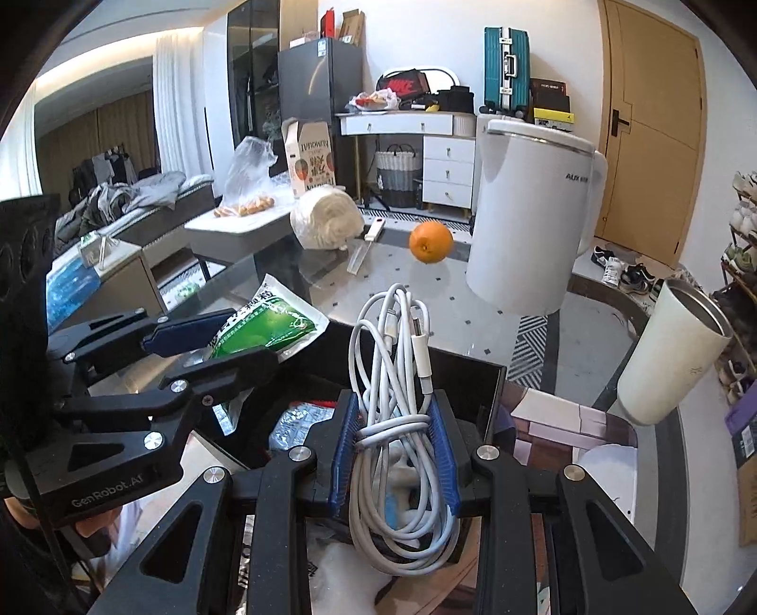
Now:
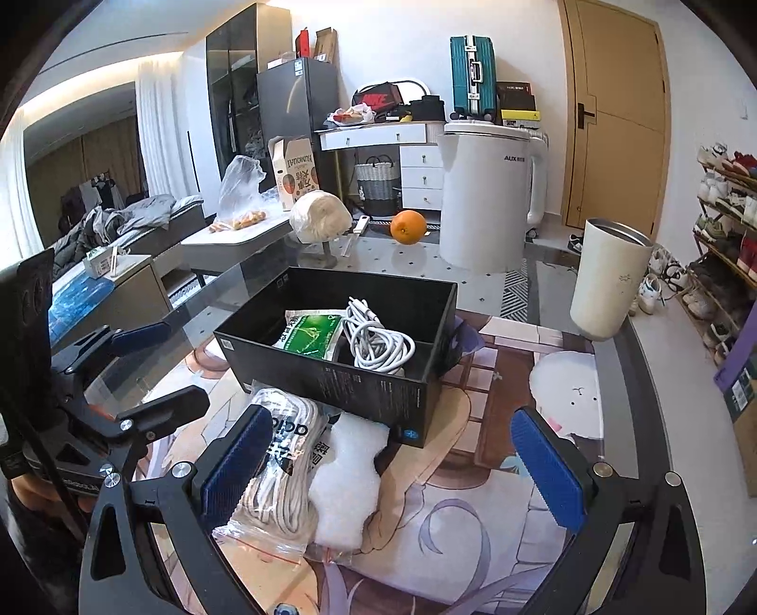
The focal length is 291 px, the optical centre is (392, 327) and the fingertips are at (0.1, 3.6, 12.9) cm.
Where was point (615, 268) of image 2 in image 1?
[688, 357]
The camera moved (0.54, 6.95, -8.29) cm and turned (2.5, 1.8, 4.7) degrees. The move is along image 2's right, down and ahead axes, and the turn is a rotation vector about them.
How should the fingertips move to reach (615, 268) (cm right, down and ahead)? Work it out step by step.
Same point in image 1: (688, 357)
Lens distortion: too large to triangulate
Depth by eye ≈ 22.2 cm
Right of the camera ≈ 22.2 cm
Down from the camera ≈ -5.9 cm
Offset = (right, down, depth) − fingertips = (22.2, -5.9, 22.2) − (0.1, 3.6, 12.9) = (22.1, -9.5, 9.3) cm
Between the fingers? no
